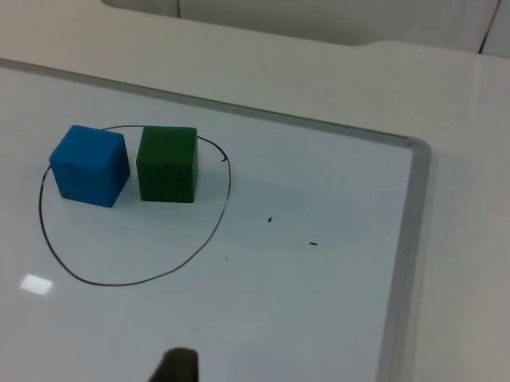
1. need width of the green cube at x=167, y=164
Around 52 millimetres
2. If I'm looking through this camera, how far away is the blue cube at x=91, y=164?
Around 475 millimetres
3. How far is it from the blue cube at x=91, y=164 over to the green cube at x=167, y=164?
Around 64 millimetres
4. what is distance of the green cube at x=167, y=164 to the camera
Around 474 millimetres
